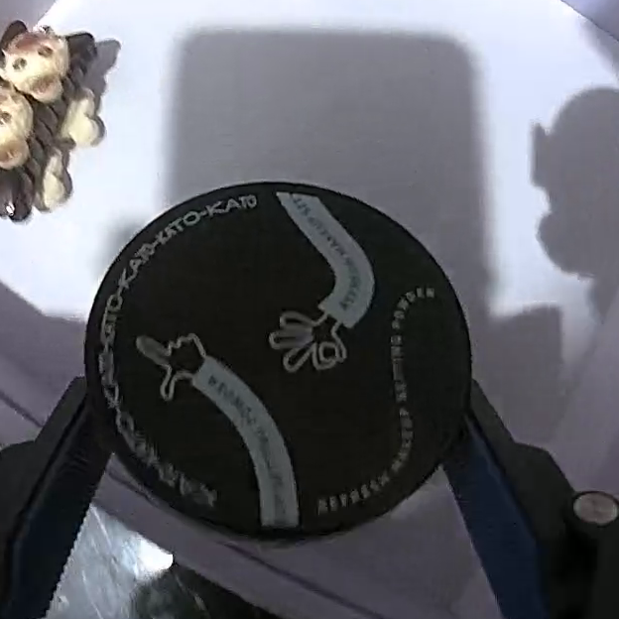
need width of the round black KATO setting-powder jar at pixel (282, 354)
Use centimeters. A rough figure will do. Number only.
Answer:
7
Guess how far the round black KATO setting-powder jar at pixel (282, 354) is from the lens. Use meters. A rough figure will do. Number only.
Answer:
0.10
